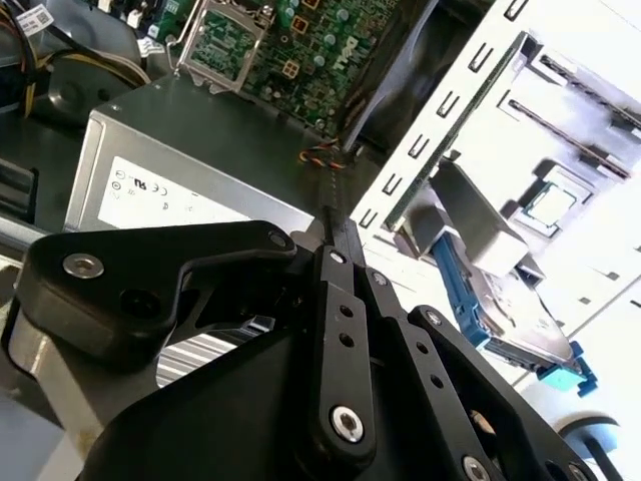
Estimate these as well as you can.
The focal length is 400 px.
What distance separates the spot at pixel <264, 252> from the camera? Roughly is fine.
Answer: That's 4 inches.
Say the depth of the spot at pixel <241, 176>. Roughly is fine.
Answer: 9 inches.
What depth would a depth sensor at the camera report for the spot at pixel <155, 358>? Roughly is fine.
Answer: It's about 3 inches away.
